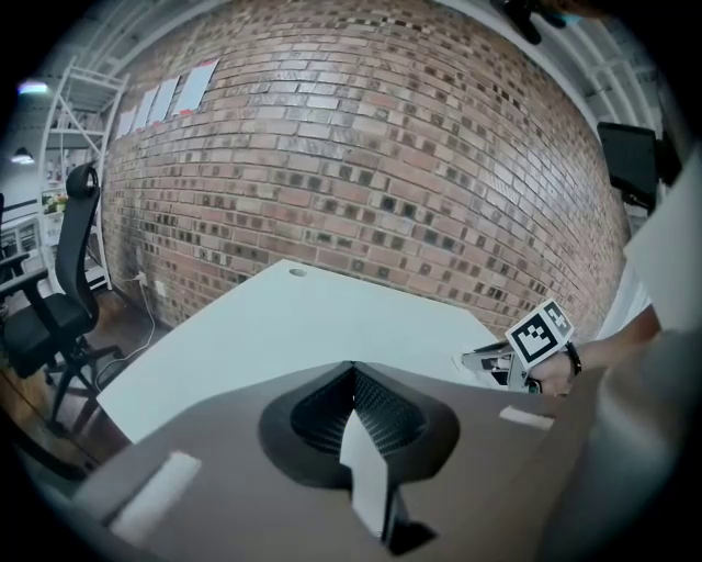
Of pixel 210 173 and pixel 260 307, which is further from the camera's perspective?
pixel 210 173

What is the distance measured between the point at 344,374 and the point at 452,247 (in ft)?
2.105

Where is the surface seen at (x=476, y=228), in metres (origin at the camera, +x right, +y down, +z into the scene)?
(0.497, -0.197, 0.532)

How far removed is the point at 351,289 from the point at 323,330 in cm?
23.3

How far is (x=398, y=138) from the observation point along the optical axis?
445mm

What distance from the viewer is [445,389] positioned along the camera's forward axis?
0.218 ft

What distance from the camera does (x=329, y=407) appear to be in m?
0.078

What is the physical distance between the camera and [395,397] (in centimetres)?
6.6

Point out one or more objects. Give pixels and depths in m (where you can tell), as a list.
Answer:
- tabletop [295,328]: 0.278 m
- black office chair [55,319]

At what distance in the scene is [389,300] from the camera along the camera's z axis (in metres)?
0.508

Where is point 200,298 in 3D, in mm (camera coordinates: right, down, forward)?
(-770, 96, 683)

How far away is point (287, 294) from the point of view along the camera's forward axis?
0.375 metres

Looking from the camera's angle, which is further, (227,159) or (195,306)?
(195,306)

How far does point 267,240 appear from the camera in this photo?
581 mm

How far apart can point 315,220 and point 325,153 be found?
23.5 cm

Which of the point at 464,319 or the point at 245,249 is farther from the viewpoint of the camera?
the point at 245,249

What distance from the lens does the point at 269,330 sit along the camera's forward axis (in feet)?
0.830

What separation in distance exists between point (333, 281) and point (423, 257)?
1.133 feet
